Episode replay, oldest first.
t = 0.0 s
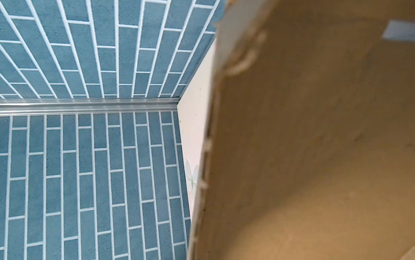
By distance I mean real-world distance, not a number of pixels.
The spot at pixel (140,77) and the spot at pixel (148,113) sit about 16.4 centimetres from each other.
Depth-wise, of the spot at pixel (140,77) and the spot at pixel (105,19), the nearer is the spot at pixel (105,19).
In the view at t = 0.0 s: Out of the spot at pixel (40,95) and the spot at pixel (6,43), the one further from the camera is the spot at pixel (40,95).
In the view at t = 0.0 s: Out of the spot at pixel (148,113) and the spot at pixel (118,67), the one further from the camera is the spot at pixel (148,113).
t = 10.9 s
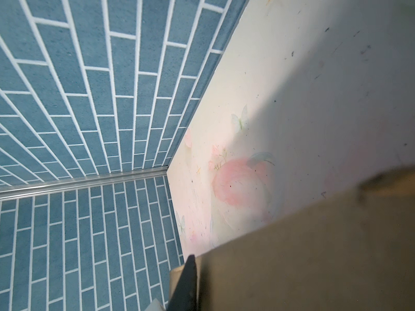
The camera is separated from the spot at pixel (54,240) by 57.3 centimetres.
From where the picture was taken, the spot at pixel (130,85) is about 34.9 centimetres away.
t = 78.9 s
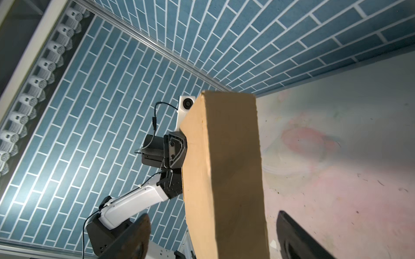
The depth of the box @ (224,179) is 10.2 centimetres.
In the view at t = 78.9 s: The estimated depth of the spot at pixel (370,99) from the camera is 30.7 centimetres.
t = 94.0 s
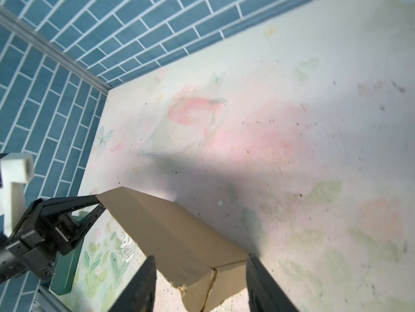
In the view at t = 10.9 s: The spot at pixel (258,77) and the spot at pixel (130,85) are 24.9 centimetres apart.
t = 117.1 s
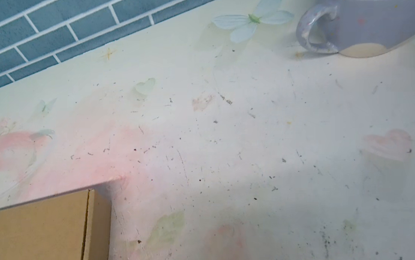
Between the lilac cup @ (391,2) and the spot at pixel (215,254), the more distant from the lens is the lilac cup @ (391,2).
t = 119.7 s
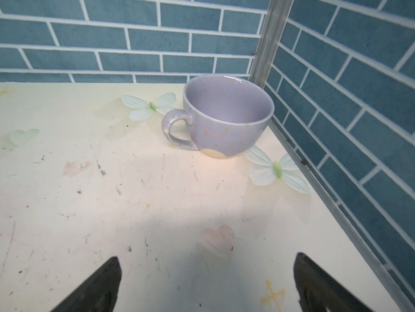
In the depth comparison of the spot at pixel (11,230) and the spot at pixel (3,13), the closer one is the spot at pixel (11,230).
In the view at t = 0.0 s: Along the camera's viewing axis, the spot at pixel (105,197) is 61.4 centimetres out.
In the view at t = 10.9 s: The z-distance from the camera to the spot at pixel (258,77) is 23.5 centimetres.
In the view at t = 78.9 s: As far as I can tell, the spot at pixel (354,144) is 29.8 centimetres from the camera.
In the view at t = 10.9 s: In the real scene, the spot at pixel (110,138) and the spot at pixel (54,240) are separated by 40.4 centimetres, point to point.
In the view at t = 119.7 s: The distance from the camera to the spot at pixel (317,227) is 21.0 centimetres.
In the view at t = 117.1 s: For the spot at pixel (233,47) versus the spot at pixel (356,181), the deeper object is the spot at pixel (233,47).
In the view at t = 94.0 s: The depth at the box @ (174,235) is 19.5 centimetres.
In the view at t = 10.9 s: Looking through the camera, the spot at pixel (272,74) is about 21.5 centimetres away.
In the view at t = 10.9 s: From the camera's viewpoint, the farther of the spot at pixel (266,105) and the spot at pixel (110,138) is the spot at pixel (110,138).
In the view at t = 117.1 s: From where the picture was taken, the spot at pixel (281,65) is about 36.4 centimetres away.
